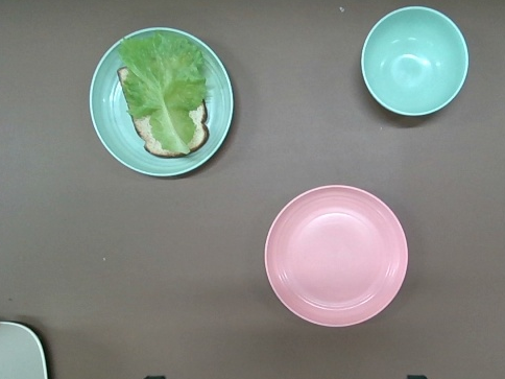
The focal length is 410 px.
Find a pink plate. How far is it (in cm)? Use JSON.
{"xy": [336, 245], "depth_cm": 58.4}
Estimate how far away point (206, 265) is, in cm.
59.5
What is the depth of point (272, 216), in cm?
58.7
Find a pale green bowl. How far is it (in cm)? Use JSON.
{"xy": [415, 50], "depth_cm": 54.8}
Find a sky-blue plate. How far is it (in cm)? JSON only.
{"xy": [112, 120], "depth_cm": 57.1}
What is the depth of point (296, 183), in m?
0.58
